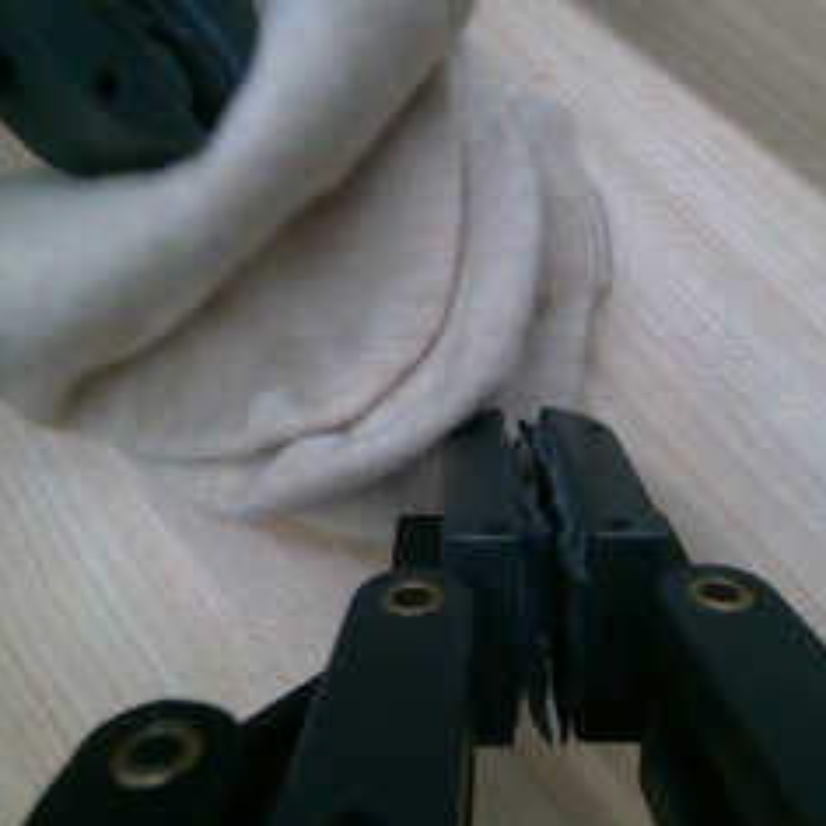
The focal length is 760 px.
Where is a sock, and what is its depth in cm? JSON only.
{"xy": [295, 330], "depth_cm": 9.2}
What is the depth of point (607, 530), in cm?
6.6
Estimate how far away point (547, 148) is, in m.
0.128
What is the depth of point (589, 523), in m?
0.067
